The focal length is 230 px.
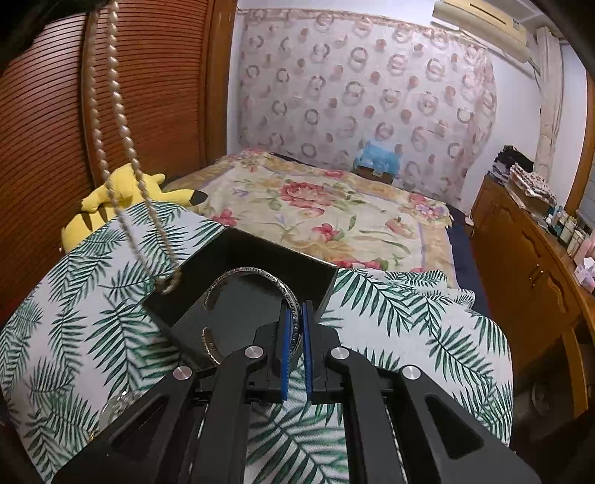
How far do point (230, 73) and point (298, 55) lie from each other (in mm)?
711

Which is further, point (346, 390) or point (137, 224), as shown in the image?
point (137, 224)

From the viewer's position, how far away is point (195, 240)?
12.10 inches

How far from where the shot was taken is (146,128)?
77.0 cm

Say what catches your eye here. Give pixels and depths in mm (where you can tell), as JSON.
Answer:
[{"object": "palm-leaf cloth", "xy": [409, 328], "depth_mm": 225}, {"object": "necklace", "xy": [125, 131]}, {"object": "floral bed", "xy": [316, 209], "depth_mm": 970}, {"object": "yellow plush toy", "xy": [126, 184], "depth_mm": 527}, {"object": "silver cuff bangle", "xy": [257, 277]}]

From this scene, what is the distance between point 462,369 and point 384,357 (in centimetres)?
10.2

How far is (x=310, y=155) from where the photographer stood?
6.474 feet

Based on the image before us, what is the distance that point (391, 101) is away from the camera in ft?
4.757

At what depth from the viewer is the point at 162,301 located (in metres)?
0.178

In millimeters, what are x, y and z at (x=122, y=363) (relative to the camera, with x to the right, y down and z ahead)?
(-173, 112, 158)

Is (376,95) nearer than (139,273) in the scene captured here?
No

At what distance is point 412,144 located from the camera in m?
1.583

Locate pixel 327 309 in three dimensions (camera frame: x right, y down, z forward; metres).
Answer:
(0.033, 0.063, 0.239)

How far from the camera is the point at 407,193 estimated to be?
3.987 ft

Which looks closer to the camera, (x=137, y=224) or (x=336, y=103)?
(x=137, y=224)

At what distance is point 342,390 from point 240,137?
2.426 meters

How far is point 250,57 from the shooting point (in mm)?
1525

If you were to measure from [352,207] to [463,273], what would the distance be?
22.72 inches
